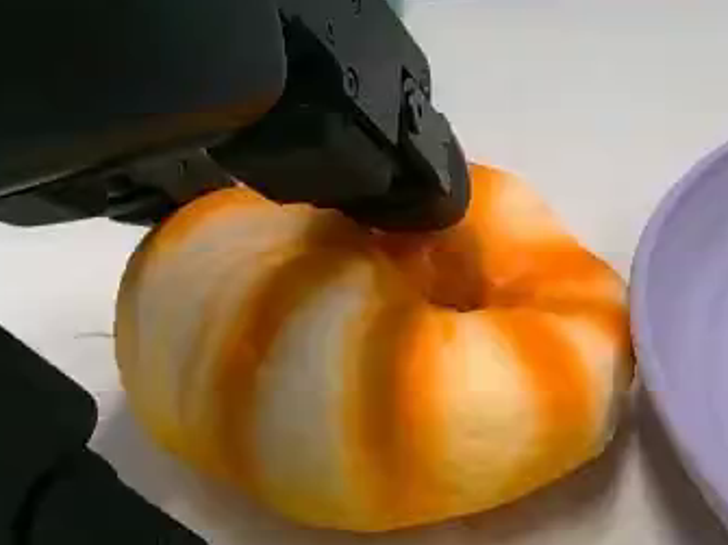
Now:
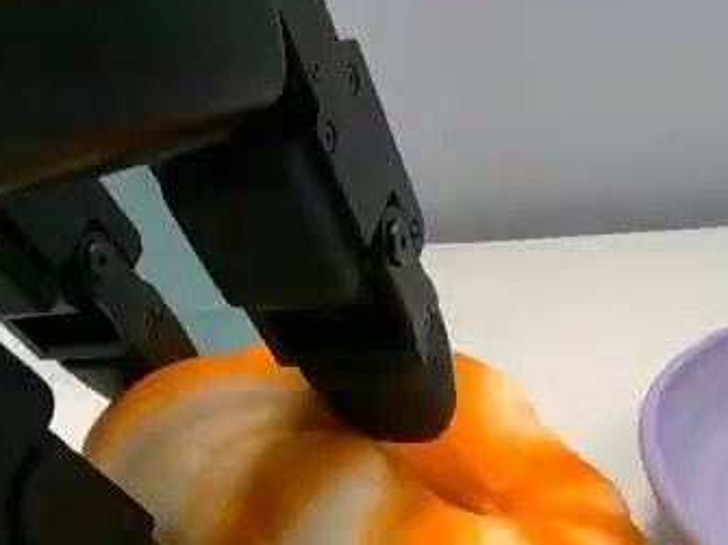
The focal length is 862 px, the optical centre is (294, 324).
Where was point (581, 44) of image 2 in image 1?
out of view
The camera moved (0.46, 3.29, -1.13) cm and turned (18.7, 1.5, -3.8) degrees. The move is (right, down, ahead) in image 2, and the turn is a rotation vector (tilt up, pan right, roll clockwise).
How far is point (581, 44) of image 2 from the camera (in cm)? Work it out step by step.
In image 1: out of view, so can't triangulate
Depth by eye ≈ 44.1 cm
